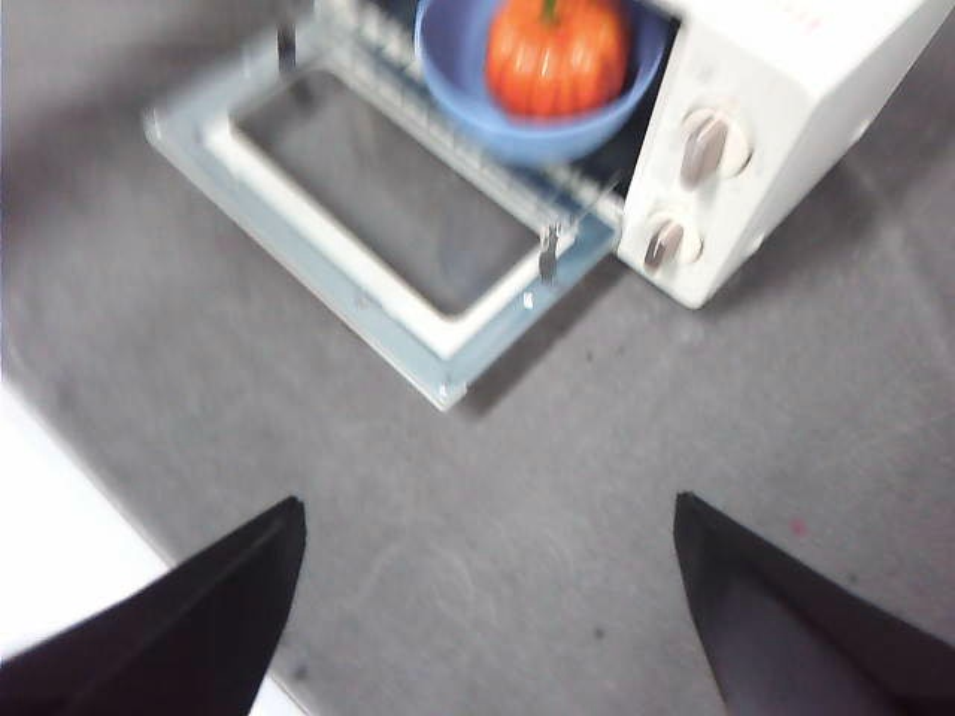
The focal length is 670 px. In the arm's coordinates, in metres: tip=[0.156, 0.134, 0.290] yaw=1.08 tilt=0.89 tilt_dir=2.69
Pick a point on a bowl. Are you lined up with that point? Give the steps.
Bowl: pixel (521, 143)
Going straight down, the gripper lands at: (509, 662)
Gap right in the image ≈ 0.010 m
Gap up in the image ≈ 0.244 m
Image right, in the arm's axes = (cos(yaw), sin(yaw)) = (cos(1.08), sin(1.08)) = (0.471, 0.882)
Image up, in the arm's axes = (-sin(yaw), cos(yaw)) = (-0.882, 0.471)
Move = gap right × image right + gap up × image up = 0.010 × (0.471, 0.882) + 0.244 × (-0.882, 0.471) = (-0.210, 0.124) m
New position = tip + move = (0.156, 0.134) + (-0.210, 0.124) = (-0.054, 0.258) m
Distance to move = √((-0.210)² + 0.124²) = 0.244 m
Lined up (within 0.02 m)? 0.244 ≥ 0.02, so no
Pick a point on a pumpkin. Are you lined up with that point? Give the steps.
Pumpkin: pixel (555, 55)
Going straight down, the gripper lands at: (509, 662)
Gap right in the image ≈ 0.029 m
Gap up in the image ≈ 0.277 m
Image right, in the arm's axes = (cos(yaw), sin(yaw)) = (cos(1.08), sin(1.08)) = (0.471, 0.882)
Image up, in the arm's axes = (-sin(yaw), cos(yaw)) = (-0.882, 0.471)
Move = gap right × image right + gap up × image up = 0.029 × (0.471, 0.882) + 0.277 × (-0.882, 0.471) = (-0.231, 0.156) m
New position = tip + move = (0.156, 0.134) + (-0.231, 0.156) = (-0.075, 0.290) m
Distance to move = √((-0.231)² + 0.156²) = 0.279 m
Lined up (within 0.02 m)? 0.279 ≥ 0.02, so no
